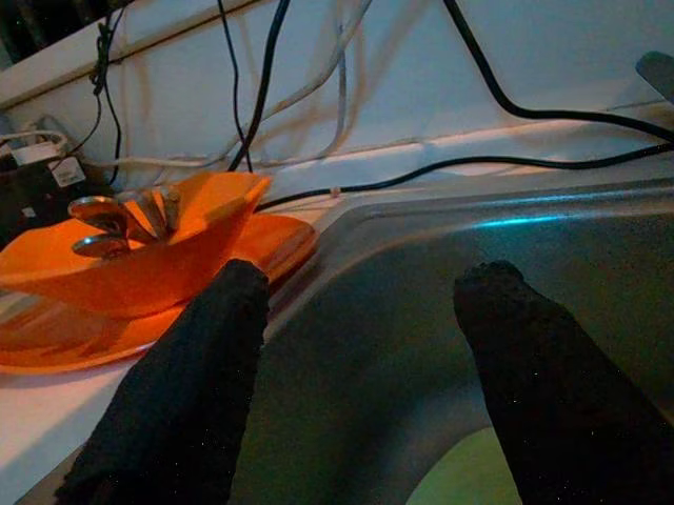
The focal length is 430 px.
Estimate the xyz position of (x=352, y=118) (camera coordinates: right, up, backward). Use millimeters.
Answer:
(12, 122, -408)

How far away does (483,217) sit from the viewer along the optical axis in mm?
301

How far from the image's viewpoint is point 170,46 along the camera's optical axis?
17.63 inches

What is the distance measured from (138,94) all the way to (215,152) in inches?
4.90

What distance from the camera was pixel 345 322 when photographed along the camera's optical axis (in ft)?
0.910

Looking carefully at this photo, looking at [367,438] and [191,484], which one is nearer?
[191,484]

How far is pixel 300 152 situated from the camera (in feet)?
1.486

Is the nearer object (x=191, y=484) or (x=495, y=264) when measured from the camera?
(x=191, y=484)

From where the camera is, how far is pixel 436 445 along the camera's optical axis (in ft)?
1.023

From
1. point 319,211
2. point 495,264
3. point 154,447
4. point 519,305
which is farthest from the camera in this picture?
point 319,211

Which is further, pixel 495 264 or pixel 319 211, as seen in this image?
pixel 319 211

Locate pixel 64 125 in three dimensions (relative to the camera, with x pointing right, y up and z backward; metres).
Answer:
(-0.404, 0.174, -0.614)

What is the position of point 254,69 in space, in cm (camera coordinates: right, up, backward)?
(-8.4, 17.1, -41.3)

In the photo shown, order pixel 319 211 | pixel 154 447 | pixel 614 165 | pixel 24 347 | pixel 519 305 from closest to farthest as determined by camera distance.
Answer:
pixel 154 447 < pixel 519 305 < pixel 24 347 < pixel 614 165 < pixel 319 211

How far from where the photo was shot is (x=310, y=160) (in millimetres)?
454

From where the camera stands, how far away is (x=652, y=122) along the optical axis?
11.63 inches

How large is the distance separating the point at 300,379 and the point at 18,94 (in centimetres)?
65.6

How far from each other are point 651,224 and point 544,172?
0.097 m

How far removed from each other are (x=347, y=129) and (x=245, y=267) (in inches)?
13.47

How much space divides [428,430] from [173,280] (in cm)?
21.5

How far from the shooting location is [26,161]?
54.8cm

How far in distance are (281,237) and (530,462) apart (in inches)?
10.45

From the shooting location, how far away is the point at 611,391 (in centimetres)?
6.1
